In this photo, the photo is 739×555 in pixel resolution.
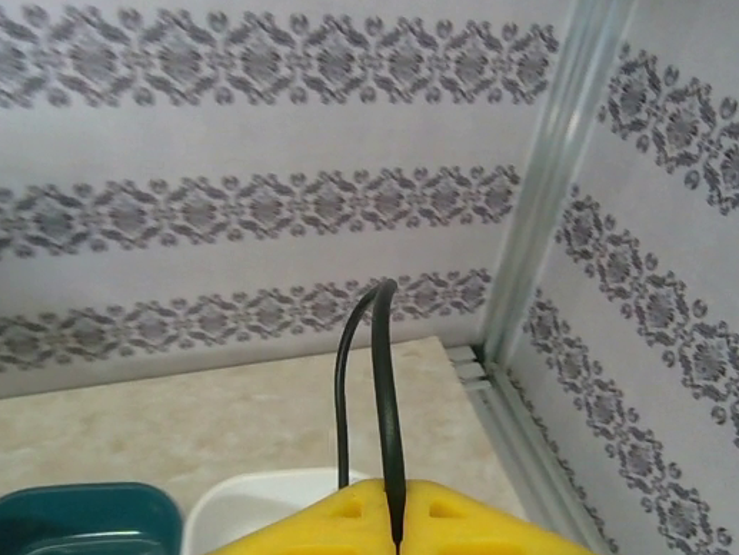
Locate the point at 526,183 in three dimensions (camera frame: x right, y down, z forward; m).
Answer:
(0.164, -0.097, 0.583)

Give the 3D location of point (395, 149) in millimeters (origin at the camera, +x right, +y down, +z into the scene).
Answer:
(24, -118, 527)

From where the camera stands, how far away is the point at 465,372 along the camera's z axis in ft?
2.249

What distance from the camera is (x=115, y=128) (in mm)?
450

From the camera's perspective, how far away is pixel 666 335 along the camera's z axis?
451 mm

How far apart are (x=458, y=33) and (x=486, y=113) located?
8.2 centimetres

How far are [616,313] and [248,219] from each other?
1.155 ft

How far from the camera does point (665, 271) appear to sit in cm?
44.4

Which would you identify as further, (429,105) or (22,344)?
(22,344)

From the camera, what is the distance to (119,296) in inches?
21.48

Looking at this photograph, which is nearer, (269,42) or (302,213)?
(269,42)

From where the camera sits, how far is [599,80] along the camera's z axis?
491 mm

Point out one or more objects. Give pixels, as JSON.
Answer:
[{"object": "black cable", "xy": [385, 378]}]

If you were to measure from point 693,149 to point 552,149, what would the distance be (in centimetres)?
15.6

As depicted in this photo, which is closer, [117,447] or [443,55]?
[443,55]

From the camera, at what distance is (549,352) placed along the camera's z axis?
62.2 cm

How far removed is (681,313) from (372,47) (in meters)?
0.327

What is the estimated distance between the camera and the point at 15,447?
0.536m
